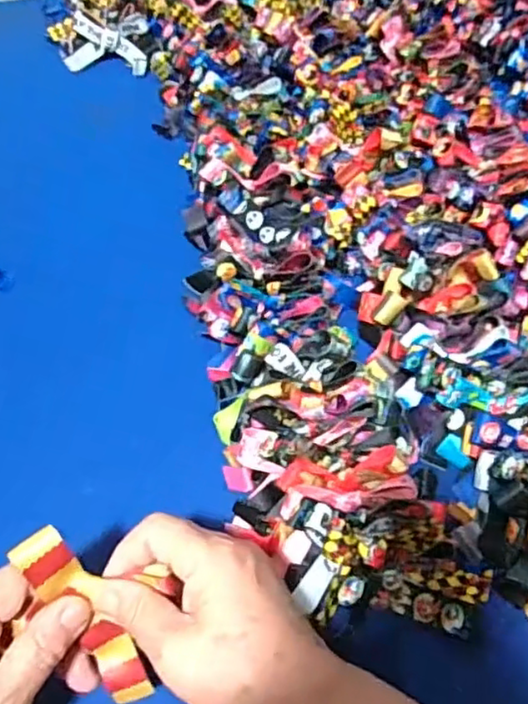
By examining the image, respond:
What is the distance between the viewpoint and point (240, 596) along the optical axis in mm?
308

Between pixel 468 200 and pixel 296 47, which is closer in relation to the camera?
pixel 468 200

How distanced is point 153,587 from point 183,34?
0.58 meters

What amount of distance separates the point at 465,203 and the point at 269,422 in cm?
26.8

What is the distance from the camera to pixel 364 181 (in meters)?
0.56

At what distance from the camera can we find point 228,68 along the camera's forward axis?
0.66 meters

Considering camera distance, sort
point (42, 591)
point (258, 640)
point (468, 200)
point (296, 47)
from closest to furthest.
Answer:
1. point (258, 640)
2. point (42, 591)
3. point (468, 200)
4. point (296, 47)

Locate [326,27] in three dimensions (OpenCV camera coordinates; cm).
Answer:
(6.7, -34.9, 68.7)

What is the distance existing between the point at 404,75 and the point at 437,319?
29.6 centimetres

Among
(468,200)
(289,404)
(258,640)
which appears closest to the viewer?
(258,640)

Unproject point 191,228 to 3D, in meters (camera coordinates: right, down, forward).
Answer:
(-0.063, -0.108, 0.563)

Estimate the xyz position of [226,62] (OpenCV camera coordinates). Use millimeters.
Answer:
(-39, -301, 668)

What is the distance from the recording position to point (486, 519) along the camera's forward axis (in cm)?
41.4

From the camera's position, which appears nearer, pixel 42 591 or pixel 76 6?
pixel 42 591

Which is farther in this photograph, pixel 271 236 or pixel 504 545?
pixel 271 236

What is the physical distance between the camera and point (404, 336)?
47.2 centimetres

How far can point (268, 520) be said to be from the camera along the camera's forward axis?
1.390 ft

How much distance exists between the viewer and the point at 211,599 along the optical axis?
0.31 meters

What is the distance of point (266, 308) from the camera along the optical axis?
19.98 inches

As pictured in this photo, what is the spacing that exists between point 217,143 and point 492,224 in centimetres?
25.8

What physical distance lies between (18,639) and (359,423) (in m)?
0.24

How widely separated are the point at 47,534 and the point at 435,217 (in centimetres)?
40.3

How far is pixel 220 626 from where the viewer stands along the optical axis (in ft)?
0.99
